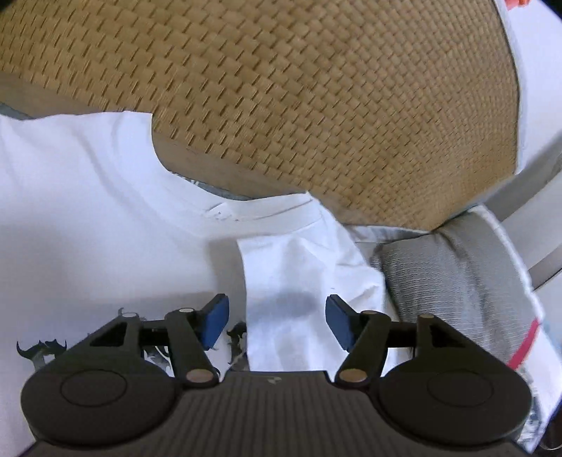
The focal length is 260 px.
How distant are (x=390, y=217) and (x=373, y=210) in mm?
54

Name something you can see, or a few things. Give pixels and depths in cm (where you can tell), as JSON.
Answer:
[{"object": "folded sleeve", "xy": [299, 278]}, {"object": "shirt", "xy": [88, 197], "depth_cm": 13.7}]

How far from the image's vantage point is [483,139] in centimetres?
34.0

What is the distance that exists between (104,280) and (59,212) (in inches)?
2.10

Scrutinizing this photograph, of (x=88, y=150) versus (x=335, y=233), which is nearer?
(x=88, y=150)

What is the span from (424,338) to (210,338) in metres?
0.09

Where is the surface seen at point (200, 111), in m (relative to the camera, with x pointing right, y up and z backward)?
(-0.063, 0.103, -0.195)

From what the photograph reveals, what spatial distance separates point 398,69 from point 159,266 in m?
0.29

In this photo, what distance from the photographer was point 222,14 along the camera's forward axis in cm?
14.6

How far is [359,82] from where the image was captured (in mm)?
222

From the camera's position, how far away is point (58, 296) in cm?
10.0

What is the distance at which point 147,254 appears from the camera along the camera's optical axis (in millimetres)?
151

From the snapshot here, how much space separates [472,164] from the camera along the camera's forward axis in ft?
1.28

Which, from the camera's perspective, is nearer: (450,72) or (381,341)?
(381,341)

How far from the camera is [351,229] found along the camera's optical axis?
0.37m

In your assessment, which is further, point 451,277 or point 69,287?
point 451,277

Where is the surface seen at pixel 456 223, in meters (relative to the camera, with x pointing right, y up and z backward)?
(0.407, 0.028, -0.490)

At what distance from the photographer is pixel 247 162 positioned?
0.24 meters
